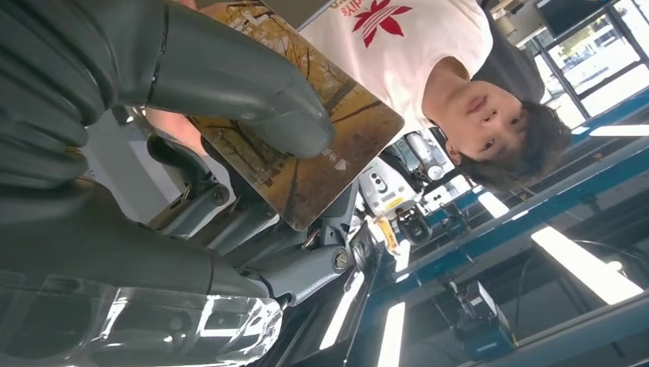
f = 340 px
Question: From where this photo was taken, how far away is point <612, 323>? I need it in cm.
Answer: The depth is 159.1 cm.

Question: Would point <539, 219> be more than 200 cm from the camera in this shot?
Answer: Yes

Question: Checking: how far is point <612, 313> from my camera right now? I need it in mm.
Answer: About 1597 mm.

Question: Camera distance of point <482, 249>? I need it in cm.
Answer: Roughly 283.7 cm from the viewpoint.

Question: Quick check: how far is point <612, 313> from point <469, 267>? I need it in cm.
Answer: That's roughly 129.9 cm.

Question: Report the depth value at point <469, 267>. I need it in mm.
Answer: Looks like 2886 mm.

